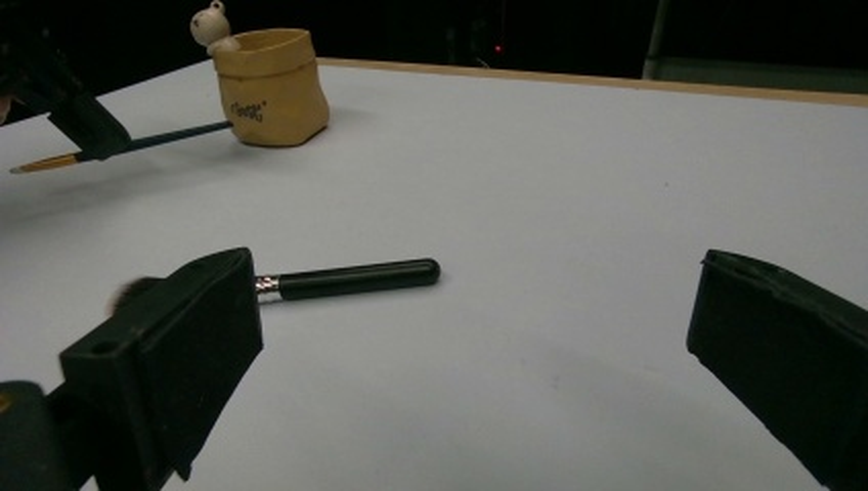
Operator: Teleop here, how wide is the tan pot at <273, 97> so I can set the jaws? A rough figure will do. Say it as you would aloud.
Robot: eight centimetres
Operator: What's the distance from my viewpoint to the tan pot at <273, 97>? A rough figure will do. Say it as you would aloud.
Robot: thirty-four centimetres
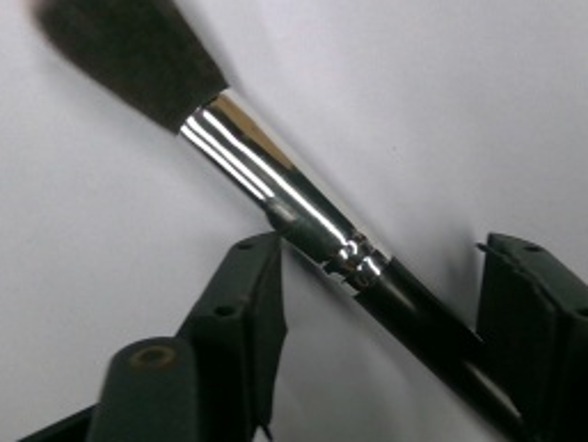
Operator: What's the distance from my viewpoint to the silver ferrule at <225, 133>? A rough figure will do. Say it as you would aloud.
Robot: ten centimetres
